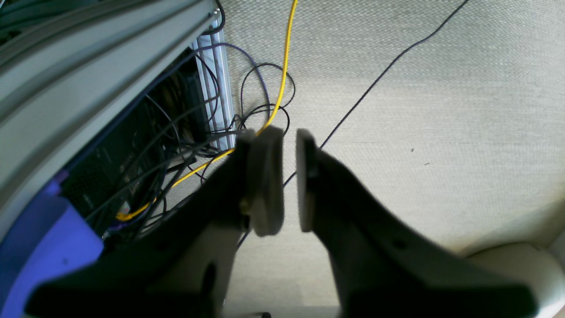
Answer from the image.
point [289, 109] depth: 638 millimetres
point [290, 98] camera distance: 624 millimetres
depth at point [265, 299]: 1356 millimetres
nearer the camera, point [430, 213] or point [211, 54]: point [211, 54]
point [264, 72] depth (from camera): 576 millimetres
